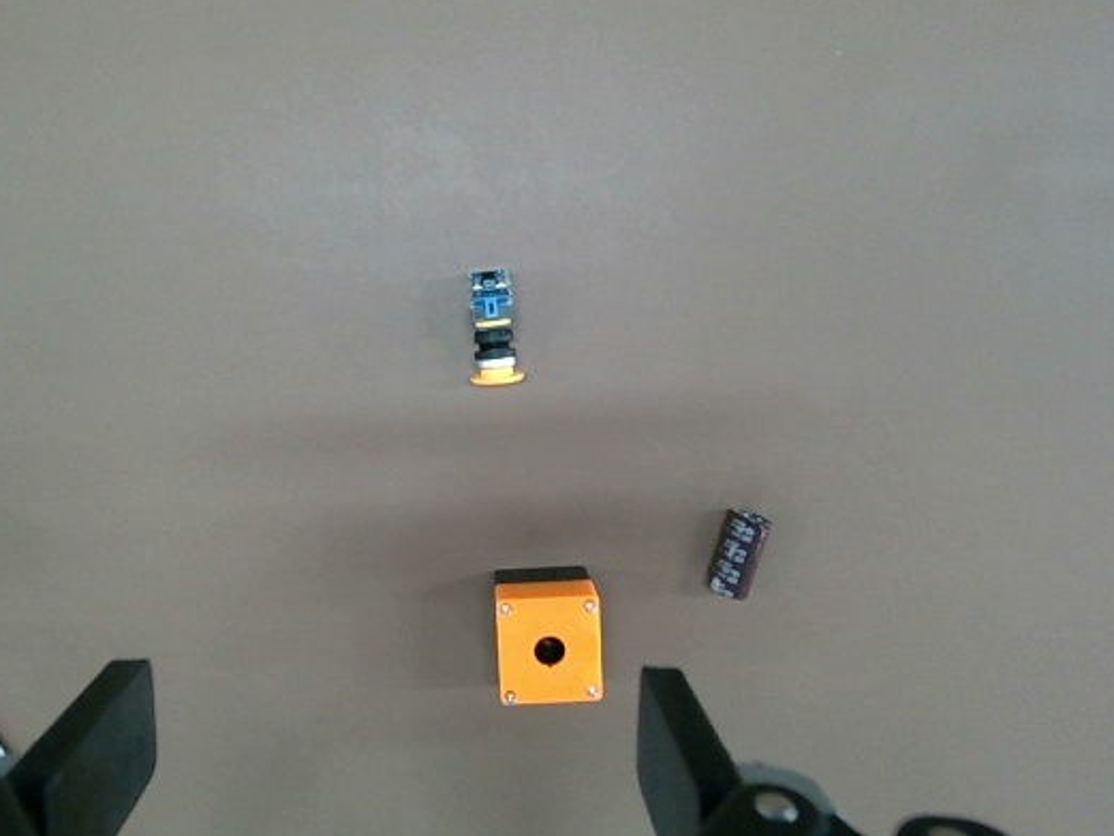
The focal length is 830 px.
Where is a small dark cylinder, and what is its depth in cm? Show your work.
Position in the image: (736, 550)
Edge pixels: (722, 597), (750, 514)
Apparent span = √((750 − 722)² + (597 − 514)²) = 88 px
Physical span ≈ 6.5 cm
Distance = focal length × physical span / apparent span = 830 × 6.5 / 88 = 61.3 cm
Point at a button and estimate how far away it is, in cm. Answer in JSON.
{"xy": [494, 328], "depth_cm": 57.2}
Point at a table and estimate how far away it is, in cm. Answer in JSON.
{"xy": [392, 770], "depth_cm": 65.9}
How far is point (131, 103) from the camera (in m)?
0.592
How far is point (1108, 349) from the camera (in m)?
0.603
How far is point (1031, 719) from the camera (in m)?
0.644
